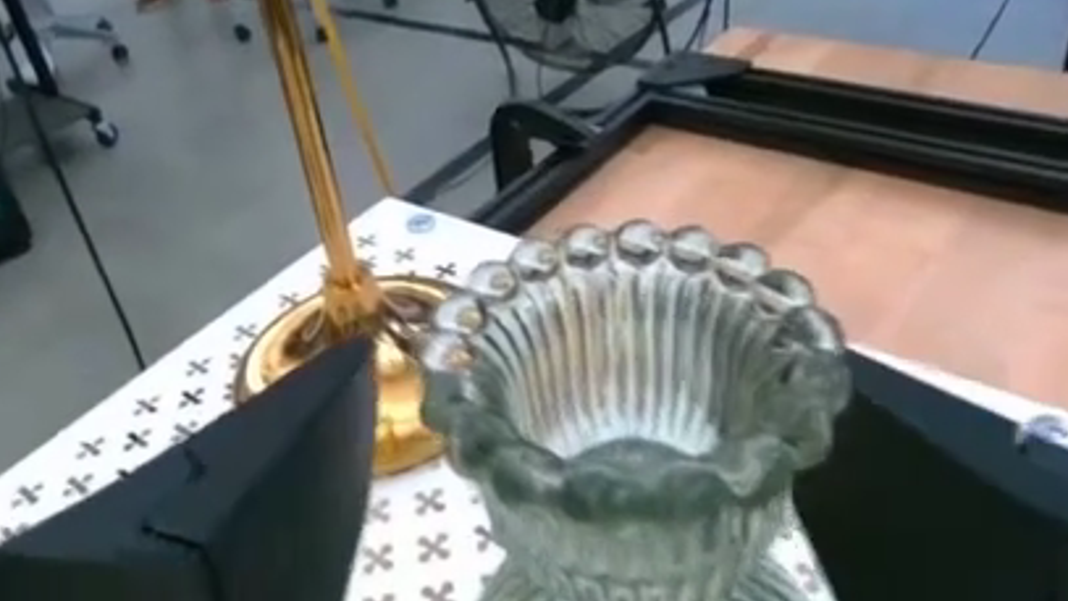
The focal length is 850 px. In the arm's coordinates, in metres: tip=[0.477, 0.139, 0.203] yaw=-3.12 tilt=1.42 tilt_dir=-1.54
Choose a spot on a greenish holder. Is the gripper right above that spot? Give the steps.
Greenish holder: at (623, 439)
Where the gripper would land: (562, 358)
Error right in the picture ≈ 0.006 m
Error up in the picture ≈ -0.011 m
Picture right, in the arm's axes = (cos(yaw), sin(yaw)) = (cos(-3.12), sin(-3.12)) = (-1.000, -0.022)
Picture up, in the arm's axes = (-sin(yaw), cos(yaw)) = (0.022, -1.000)
Move = error right × picture right + error up × picture up = 0.006 × (-1.000, -0.022) + (-0.011) × (0.022, -1.000) = (-0.006, 0.011) m
New position = tip + move = (0.477, 0.139) + (-0.006, 0.011) = (0.471, 0.150) m
Distance to move = √((-0.006)² + 0.011²) = 0.013 m
Lined up (within 0.02 m)? 0.013 < 0.02, so yes
